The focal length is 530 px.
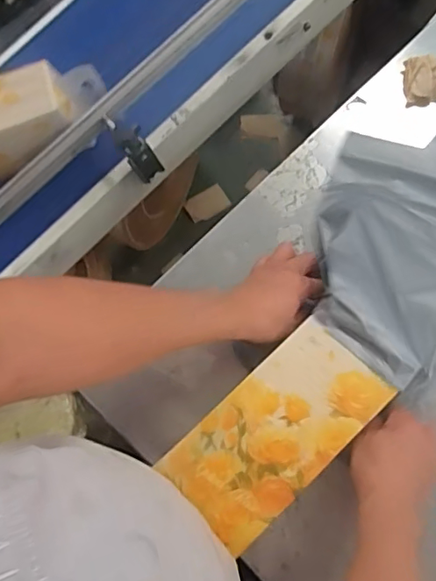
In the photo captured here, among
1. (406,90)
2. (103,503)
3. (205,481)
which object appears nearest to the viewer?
(103,503)

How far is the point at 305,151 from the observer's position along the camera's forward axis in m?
0.746

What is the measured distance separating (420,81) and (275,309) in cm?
43.1

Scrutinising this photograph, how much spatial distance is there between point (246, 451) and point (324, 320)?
6.51 inches

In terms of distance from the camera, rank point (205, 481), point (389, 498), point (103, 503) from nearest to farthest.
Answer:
1. point (103, 503)
2. point (389, 498)
3. point (205, 481)

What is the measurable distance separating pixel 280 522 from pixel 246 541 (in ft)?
0.318

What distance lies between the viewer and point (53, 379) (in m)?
0.463

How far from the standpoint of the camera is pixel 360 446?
54.7cm

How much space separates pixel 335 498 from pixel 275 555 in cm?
9.6

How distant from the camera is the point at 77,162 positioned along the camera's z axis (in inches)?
38.54

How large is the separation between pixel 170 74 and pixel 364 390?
0.624 meters

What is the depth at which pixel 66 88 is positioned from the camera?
89.3 centimetres

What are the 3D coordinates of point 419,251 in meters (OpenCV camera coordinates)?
(0.270, -0.051, 0.664)

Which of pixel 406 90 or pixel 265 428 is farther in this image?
pixel 406 90

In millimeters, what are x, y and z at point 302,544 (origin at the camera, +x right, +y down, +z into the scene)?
(104, 303, 616)

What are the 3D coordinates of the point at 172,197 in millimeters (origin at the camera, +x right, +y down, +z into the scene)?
(-113, -257, 1508)

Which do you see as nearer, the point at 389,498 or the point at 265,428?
the point at 389,498

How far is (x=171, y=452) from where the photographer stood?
1.898 feet

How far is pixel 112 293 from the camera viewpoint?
1.653 feet

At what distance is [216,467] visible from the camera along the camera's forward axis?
1.856 feet

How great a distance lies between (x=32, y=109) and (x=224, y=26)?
1.104ft

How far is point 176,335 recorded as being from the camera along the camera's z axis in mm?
543
